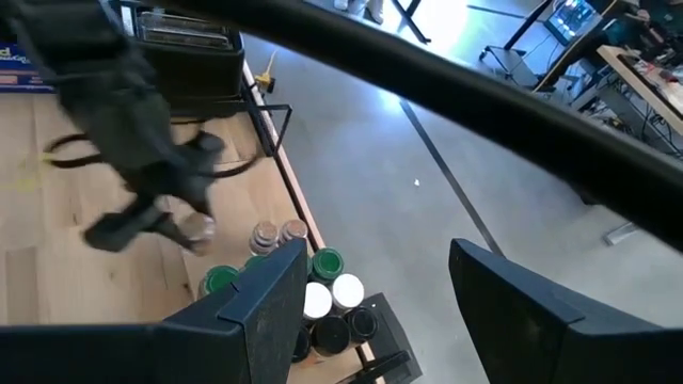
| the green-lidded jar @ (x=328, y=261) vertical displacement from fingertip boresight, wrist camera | down 0.20 meters |
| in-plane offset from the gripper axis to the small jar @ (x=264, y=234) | left 0.13 meters and down 0.18 meters |
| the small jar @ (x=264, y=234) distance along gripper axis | 0.36 meters |
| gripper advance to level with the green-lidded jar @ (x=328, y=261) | 0.31 meters |
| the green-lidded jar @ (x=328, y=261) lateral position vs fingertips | left 0.04 meters |
